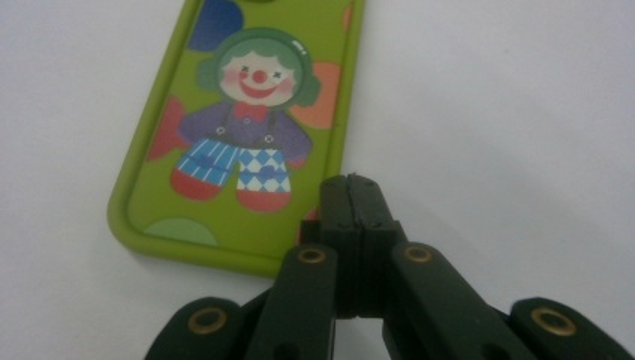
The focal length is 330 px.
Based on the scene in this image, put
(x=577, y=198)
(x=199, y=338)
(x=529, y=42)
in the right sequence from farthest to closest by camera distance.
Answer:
1. (x=529, y=42)
2. (x=577, y=198)
3. (x=199, y=338)

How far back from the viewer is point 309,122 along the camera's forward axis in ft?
0.413

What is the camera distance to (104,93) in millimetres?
136

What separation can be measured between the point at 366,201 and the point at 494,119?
94 millimetres

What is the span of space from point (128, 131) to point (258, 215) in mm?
67

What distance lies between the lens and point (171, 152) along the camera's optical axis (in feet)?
0.397

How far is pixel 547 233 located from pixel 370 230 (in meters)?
0.097

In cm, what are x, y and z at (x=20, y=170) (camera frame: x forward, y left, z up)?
(12.4, 11.3, 0.4)

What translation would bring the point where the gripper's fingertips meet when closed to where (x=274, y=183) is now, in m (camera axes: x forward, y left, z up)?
(0.006, 0.024, 0.005)

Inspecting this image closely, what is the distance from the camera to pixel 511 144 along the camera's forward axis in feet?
0.459

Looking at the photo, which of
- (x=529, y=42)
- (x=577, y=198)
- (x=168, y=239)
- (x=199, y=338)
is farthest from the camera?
(x=529, y=42)

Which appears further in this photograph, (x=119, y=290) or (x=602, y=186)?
(x=602, y=186)

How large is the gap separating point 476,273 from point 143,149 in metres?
0.133

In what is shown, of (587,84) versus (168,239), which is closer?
(168,239)

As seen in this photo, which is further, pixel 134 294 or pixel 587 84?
pixel 587 84

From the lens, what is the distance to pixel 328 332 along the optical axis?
49 millimetres

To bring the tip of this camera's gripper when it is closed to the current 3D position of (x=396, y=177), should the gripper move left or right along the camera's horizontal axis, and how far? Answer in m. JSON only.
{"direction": "right", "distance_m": 0.023}

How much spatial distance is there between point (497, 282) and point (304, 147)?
88 millimetres

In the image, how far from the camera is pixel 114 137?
0.130 metres

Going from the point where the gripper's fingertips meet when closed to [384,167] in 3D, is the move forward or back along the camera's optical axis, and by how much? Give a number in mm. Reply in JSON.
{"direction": "forward", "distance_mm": 21}

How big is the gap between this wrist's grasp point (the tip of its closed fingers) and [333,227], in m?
0.039

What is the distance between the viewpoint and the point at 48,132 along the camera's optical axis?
0.129 meters

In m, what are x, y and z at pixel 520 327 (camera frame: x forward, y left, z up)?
(0.054, -0.034, -0.025)

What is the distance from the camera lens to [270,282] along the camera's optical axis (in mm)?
109

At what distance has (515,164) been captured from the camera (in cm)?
13.7

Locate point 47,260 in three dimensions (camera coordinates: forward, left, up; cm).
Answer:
(11.4, 9.6, -2.8)

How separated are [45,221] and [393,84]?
0.486 ft
